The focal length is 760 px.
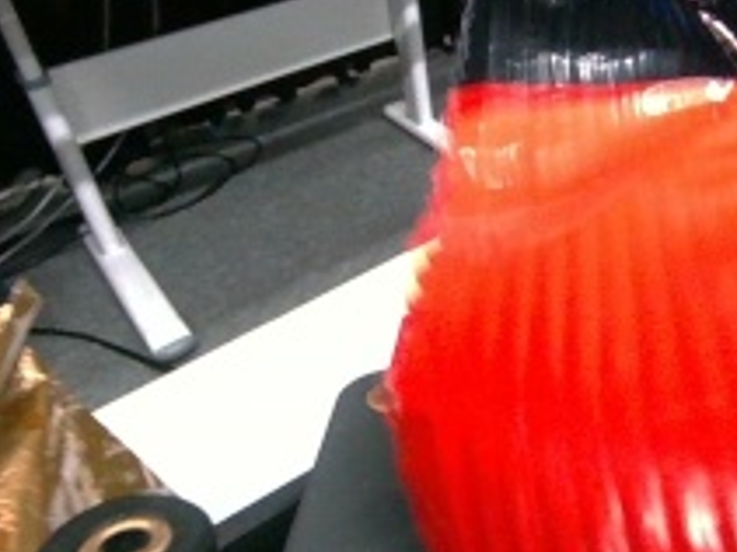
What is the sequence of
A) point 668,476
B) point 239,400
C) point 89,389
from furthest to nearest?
point 89,389
point 239,400
point 668,476

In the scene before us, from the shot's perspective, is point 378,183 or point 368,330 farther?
point 378,183

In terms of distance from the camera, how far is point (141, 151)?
1.910 meters

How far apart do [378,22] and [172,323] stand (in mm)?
829

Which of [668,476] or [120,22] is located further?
[120,22]

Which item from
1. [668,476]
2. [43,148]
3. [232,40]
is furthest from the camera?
[43,148]

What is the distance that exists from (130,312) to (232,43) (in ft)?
1.925

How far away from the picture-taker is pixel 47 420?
86 millimetres

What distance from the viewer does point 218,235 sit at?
1.672 metres

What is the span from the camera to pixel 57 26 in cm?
156.9

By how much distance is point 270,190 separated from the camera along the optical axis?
177.5cm

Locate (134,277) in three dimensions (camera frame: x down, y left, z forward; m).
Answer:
(0.000, 0.427, 1.536)

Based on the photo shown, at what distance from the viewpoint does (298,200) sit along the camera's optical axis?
172.4 centimetres

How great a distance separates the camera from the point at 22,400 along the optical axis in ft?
0.279

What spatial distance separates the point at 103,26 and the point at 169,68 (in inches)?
6.32

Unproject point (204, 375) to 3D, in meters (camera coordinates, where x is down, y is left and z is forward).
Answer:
(0.046, 0.075, 0.383)

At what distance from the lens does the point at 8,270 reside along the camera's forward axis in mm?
1697

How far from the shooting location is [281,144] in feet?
6.316

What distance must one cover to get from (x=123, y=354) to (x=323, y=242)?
0.416 m

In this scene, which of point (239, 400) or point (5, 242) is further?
point (5, 242)

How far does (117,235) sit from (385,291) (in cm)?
129.5

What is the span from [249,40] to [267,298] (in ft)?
1.850

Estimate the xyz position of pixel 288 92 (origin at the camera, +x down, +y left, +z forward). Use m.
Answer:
(-0.490, 0.205, 2.072)
